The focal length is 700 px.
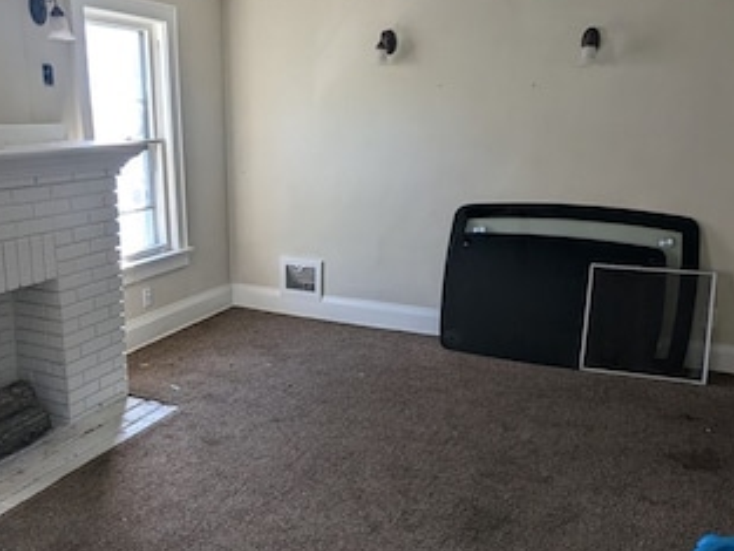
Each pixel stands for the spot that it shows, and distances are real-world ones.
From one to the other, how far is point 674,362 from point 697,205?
2.91 ft

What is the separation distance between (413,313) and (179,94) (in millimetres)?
2028

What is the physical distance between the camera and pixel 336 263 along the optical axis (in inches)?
191

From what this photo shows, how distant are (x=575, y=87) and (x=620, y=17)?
41 centimetres

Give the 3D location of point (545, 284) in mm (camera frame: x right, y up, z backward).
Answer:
(1037, -61, -4156)

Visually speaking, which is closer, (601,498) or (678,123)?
(601,498)

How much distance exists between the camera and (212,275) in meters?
4.94

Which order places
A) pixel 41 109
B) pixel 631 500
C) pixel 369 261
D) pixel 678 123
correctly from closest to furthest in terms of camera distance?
pixel 631 500
pixel 41 109
pixel 678 123
pixel 369 261

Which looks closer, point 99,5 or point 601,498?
point 601,498

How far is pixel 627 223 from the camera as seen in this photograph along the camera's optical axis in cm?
410

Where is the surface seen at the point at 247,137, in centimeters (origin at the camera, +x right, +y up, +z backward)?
(-83, 95, -487)

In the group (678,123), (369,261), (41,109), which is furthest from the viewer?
(369,261)

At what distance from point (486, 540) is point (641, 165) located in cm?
253

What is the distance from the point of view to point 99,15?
3.74m

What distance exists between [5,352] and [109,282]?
0.55 meters

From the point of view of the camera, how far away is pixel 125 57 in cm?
404

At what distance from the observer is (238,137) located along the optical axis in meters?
4.89

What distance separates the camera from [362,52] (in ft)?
14.7

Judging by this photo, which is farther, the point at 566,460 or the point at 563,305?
the point at 563,305

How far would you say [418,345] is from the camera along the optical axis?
14.6 feet

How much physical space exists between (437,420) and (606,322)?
1.32 meters

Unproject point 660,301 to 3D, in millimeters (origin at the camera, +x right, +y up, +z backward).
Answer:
(1636, -151, -3997)

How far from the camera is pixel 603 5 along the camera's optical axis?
3.96 m
